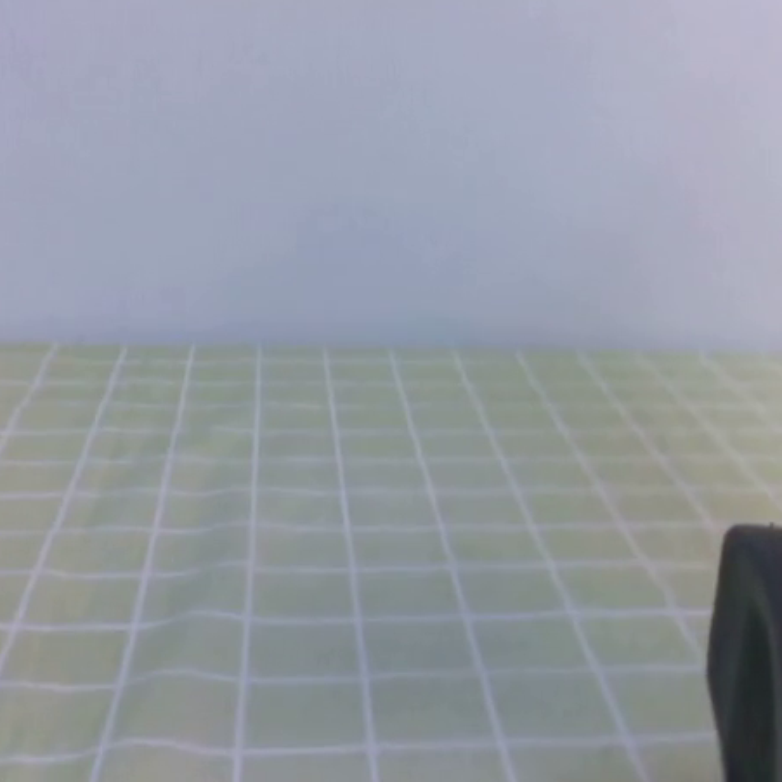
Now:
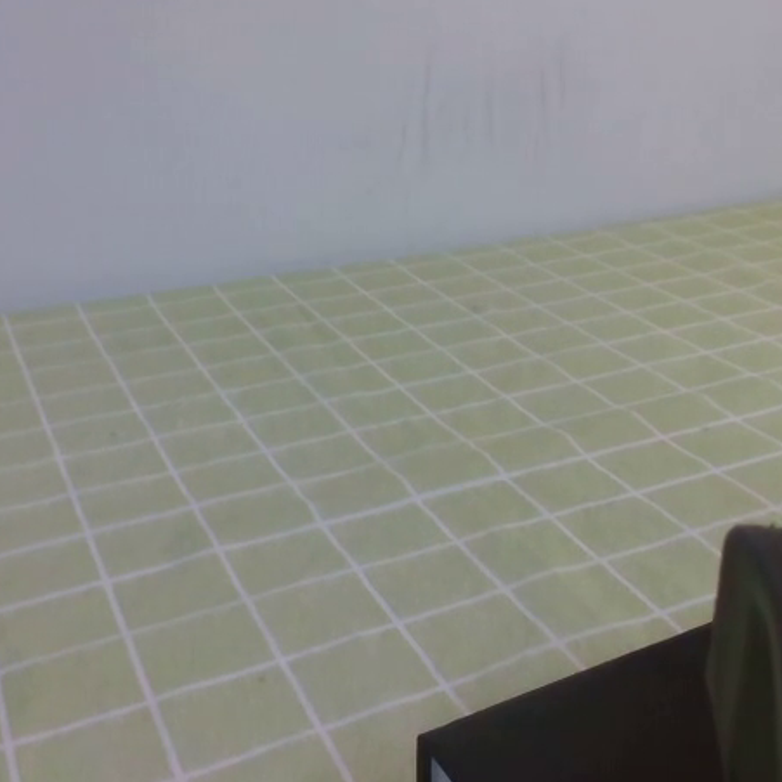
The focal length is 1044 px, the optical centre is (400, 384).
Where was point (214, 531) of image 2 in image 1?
[570, 589]
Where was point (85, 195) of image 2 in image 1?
[482, 252]
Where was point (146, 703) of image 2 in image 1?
[501, 736]
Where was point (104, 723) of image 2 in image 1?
[463, 744]
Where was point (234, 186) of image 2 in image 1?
[620, 262]
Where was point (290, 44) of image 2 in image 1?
[704, 134]
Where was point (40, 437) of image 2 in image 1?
[416, 466]
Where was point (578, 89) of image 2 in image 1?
out of view
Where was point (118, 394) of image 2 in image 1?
[486, 440]
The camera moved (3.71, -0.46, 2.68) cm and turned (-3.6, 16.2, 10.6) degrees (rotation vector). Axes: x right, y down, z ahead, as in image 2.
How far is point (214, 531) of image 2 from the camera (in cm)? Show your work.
Match in image 1: (570, 589)
Lens distortion: small
Corrected for the turn = (570, 589) rotated by (3.6, -16.2, -10.6) degrees = (302, 513)
Disparity in x = 302 − 214 = 88 px
Pixels from centre = 302 − 400 = -98 px
Depth = (focal length × move right − pixels from centre × move ahead) ÷ disparity = (1044 × 3.71 − (-98) × 2.68) ÷ 88 = (3873.24 − (-262.64)) ÷ 88 = 4135.88 ÷ 88 = 47.0 cm
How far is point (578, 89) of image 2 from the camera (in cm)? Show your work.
Match in image 1: out of view, so can't triangulate
Depth by eye ≈ 83.5 cm
